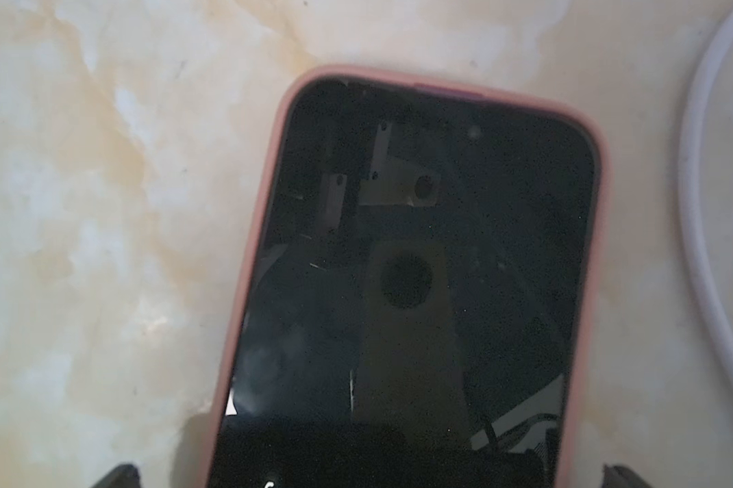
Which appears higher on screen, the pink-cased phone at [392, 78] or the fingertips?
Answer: the pink-cased phone at [392, 78]
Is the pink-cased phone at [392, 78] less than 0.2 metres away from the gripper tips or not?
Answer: yep
